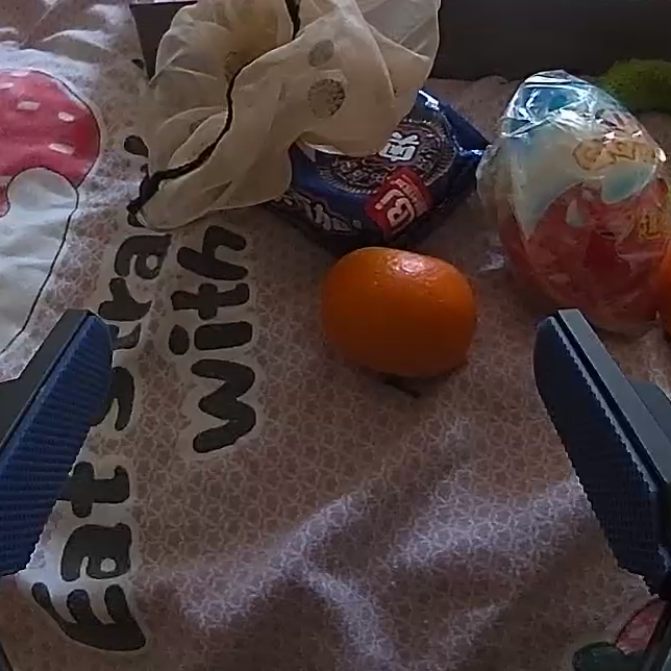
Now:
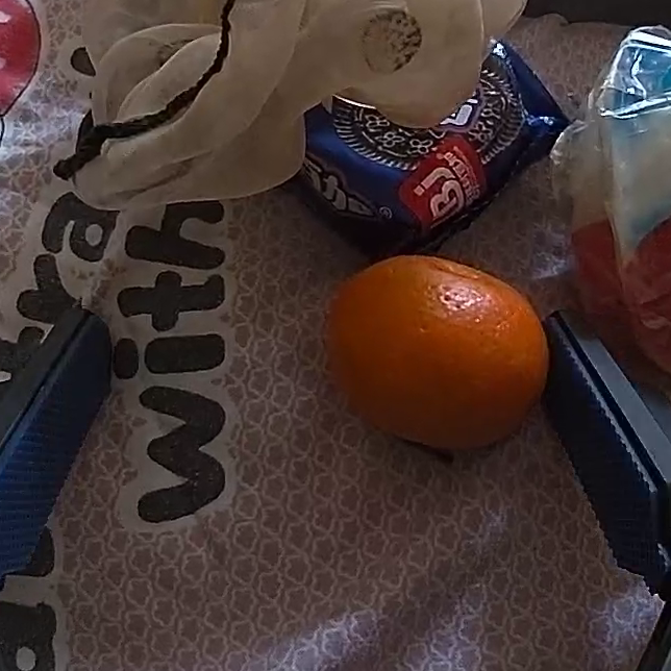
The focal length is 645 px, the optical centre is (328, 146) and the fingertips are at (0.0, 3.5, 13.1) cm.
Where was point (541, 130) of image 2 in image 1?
[471, 159]
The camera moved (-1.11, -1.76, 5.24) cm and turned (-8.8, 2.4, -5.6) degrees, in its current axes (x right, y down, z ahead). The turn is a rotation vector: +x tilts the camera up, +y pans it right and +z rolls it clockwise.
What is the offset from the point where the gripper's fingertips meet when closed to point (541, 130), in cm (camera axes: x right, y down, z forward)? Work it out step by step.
Match in image 1: (471, 159)
Lens distortion: small
With the camera's turn undone = (471, 159) rotated by (8.8, -2.4, 5.6) degrees = (447, 73)
Parallax in x = 447 - 541 = -94 px
Pixels from centre = 447 - 328 = 119 px
Depth = (focal length · move right - pixels from centre · move ahead) / parallax = (645 · (-1.11) - 119 · 5.24) / (-94) = (-715.95 - 623.56) / (-94) = -1339.51 / (-94) = 14.3 cm
Right of the camera ≈ 4.9 cm
Down from the camera ≈ -0.4 cm
Offset = (right, down, depth) - fingertips = (4.9, -0.4, 14.3) - (0.0, 3.5, 13.1) = (4.9, -3.9, 1.2) cm
Between the fingers? no
